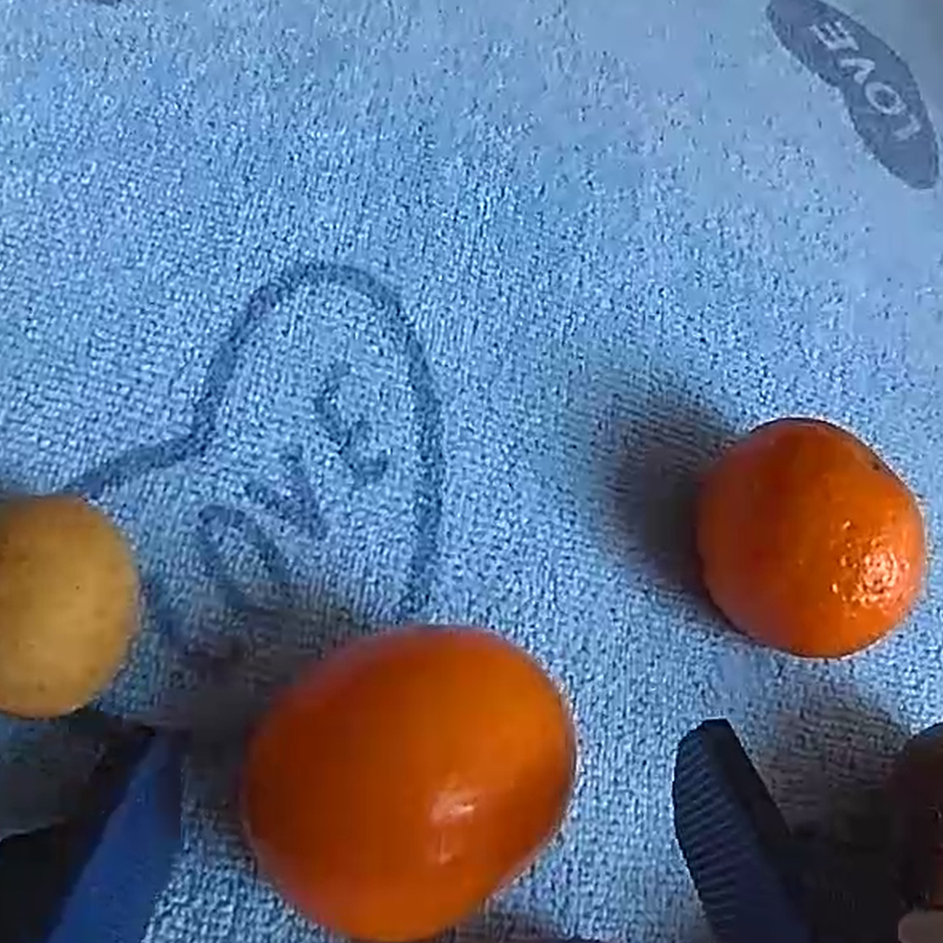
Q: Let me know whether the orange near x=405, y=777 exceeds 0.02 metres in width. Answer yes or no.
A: yes
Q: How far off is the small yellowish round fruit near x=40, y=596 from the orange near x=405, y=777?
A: From the orange near x=405, y=777 to the small yellowish round fruit near x=40, y=596 it is 0.045 metres.
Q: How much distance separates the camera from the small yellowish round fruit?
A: Relative to the camera, the small yellowish round fruit sits at a depth of 0.104 metres.
